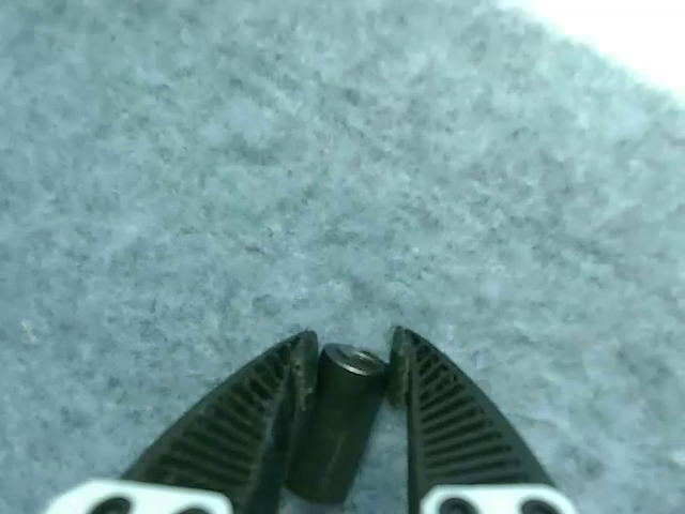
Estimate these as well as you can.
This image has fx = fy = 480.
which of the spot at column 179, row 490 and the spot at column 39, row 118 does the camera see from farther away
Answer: The spot at column 39, row 118
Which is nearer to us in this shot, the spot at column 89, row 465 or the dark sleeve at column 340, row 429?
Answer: The dark sleeve at column 340, row 429
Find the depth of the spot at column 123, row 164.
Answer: 125 millimetres
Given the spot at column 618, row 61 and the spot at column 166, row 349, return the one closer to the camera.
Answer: The spot at column 618, row 61
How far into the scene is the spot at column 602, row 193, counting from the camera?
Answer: 110 millimetres
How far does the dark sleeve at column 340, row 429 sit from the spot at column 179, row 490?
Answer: 46 millimetres
